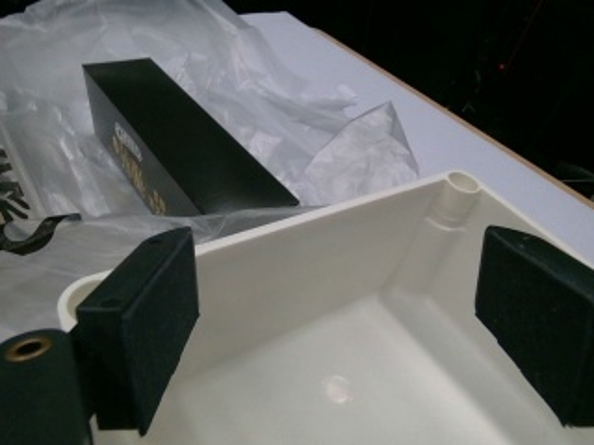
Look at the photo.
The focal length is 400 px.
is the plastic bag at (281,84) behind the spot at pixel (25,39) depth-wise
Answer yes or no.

Yes.

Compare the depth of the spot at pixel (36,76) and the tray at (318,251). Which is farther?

The spot at pixel (36,76).

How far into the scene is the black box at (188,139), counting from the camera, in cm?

22.7 centimeters.

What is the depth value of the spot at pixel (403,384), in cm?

20.3 centimeters.

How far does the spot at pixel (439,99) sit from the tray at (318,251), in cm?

208.8 centimeters.

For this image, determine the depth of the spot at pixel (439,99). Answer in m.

2.033 meters.

